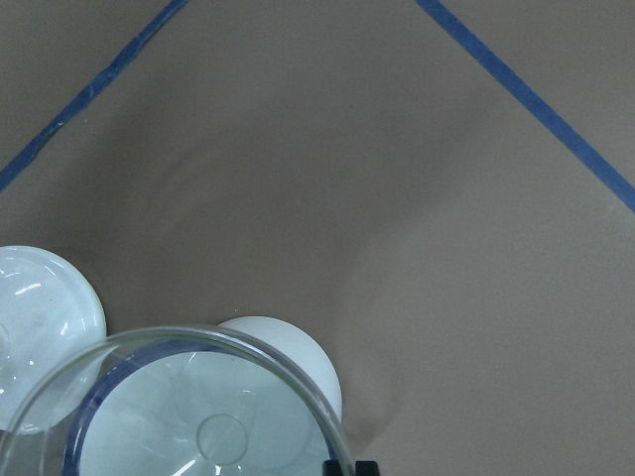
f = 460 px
camera range to point (510, 265)	0.259 m
point (345, 211) distance from lens	0.267 m
point (89, 272) depth from viewpoint	0.279 m
farther from viewpoint point (94, 402) vs point (567, 411)	point (567, 411)
point (284, 181) depth estimate	0.270 m
